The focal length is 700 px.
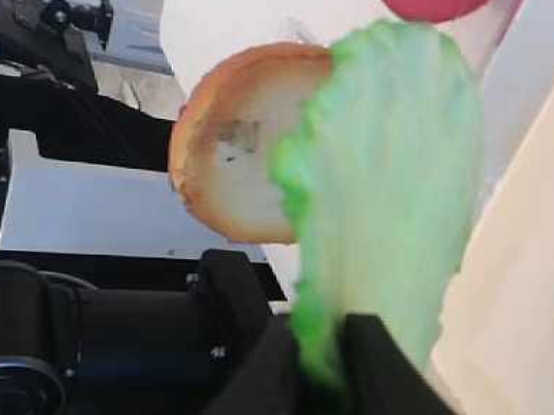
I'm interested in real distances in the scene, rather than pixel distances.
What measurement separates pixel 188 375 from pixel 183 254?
23.34 inches

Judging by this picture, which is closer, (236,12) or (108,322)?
(108,322)

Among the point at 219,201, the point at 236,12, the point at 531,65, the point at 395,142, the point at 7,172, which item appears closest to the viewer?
the point at 395,142

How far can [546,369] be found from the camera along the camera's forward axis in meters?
0.231

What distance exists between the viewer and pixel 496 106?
241 millimetres

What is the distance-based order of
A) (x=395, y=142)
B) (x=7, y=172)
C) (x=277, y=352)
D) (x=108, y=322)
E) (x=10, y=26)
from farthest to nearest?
(x=10, y=26) → (x=7, y=172) → (x=108, y=322) → (x=395, y=142) → (x=277, y=352)

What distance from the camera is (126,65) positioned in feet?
4.018

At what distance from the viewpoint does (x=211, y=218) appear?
29.8cm

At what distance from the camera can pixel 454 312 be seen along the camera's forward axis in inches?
10.77

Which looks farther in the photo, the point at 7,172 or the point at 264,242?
the point at 7,172

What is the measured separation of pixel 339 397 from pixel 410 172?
4.4 centimetres

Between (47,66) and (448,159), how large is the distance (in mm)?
1015

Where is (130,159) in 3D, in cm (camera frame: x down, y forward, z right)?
(-7.1, 105.8, -21.6)

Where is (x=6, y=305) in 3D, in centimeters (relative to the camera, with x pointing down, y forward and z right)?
(5.7, 41.9, -15.6)

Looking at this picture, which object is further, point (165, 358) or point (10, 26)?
point (10, 26)

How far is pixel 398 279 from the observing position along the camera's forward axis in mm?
126

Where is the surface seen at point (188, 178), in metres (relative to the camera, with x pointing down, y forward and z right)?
(-0.012, 0.285, -0.036)

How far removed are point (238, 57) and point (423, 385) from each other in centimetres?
20.4

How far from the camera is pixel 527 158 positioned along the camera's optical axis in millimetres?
246

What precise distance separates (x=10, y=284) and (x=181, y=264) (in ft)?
1.977

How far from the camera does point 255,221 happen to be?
30.5cm

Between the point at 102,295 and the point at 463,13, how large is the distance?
29.5cm

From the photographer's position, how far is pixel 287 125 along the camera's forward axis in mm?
284
